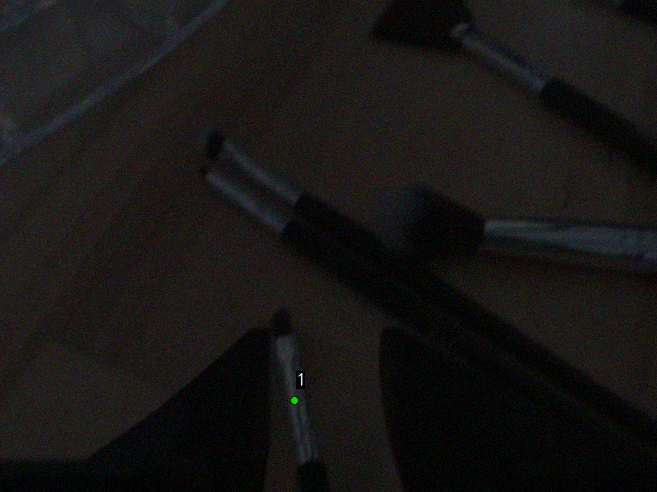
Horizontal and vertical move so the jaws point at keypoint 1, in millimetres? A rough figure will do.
Left by 6 millimeters, then down by 17 millimeters.
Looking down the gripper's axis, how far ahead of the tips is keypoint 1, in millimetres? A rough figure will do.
10 millimeters.
